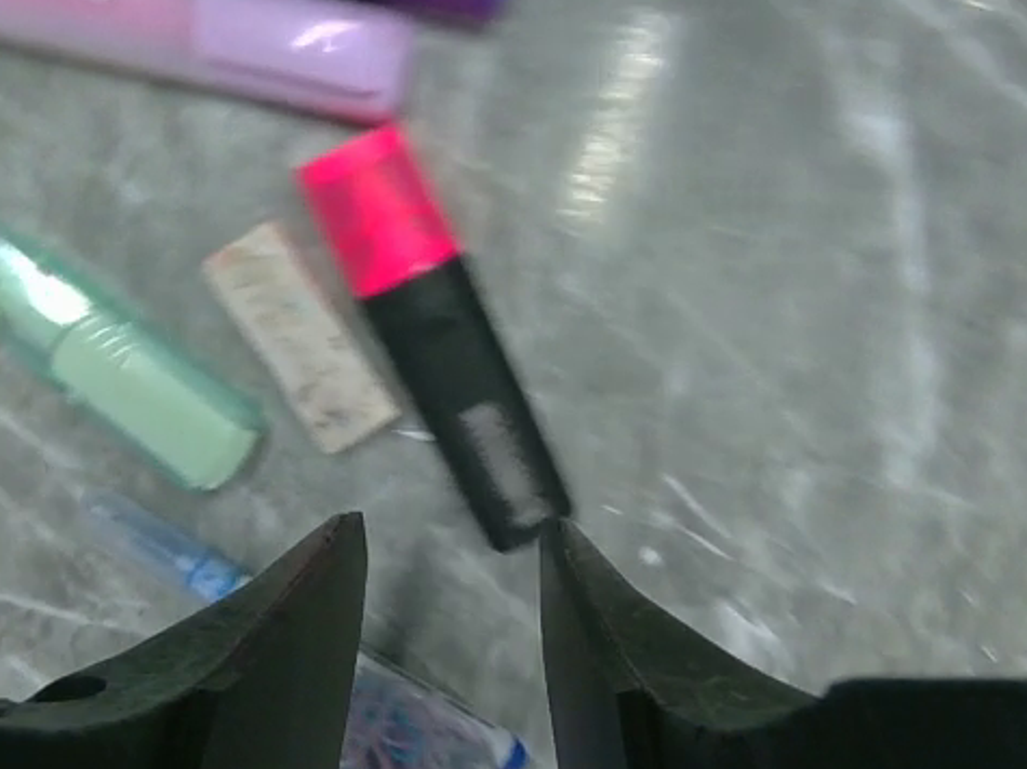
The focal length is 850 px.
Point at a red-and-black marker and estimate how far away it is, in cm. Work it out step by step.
Pixel: (429, 338)
Endpoints: (392, 364), (487, 318)
Apparent size = √((487 - 392)² + (364 - 318)²) = 106 px
Real size ≈ 2.5 cm
Depth = focal length × real size / apparent size = 850 × 2.5 / 106 = 20.0 cm
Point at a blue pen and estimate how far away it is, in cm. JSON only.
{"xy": [169, 543], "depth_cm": 22.1}
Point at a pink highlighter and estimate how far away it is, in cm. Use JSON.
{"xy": [139, 14], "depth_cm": 17.9}
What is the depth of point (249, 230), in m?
0.20
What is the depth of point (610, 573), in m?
0.11
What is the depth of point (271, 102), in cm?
19.8
